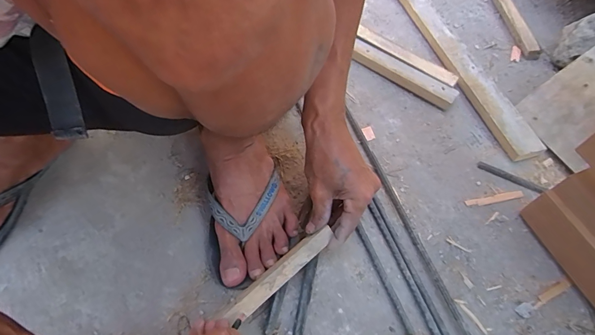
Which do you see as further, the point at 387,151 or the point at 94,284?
the point at 387,151

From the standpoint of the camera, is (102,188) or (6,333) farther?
(102,188)

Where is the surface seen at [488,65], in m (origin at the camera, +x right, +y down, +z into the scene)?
(0.356, -0.189, 0.642)

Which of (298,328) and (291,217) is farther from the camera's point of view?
(291,217)

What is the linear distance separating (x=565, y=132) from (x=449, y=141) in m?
0.165

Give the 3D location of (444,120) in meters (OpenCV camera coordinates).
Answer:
(0.246, -0.079, 0.581)

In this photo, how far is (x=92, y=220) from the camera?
0.499 meters

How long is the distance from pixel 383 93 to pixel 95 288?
53.4 cm

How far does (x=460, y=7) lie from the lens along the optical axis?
71.2cm

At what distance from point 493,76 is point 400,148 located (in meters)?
0.246

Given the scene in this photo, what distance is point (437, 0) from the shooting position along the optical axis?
2.366 feet

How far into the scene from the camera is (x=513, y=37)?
663 millimetres

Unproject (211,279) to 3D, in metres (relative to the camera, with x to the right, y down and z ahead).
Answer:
(-0.114, 0.148, 0.458)

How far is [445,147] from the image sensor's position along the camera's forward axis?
0.549 metres

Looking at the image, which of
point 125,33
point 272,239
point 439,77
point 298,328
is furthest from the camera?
point 439,77

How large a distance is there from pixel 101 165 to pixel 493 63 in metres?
0.712

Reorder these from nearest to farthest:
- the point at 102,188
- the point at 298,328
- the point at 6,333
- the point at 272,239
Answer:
the point at 6,333 → the point at 298,328 → the point at 272,239 → the point at 102,188

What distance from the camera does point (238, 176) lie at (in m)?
0.453

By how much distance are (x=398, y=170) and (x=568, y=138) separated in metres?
0.259

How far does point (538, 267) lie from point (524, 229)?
0.054 m

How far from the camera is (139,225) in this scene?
1.626 ft

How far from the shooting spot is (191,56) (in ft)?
0.393

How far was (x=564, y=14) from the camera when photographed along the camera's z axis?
2.337ft
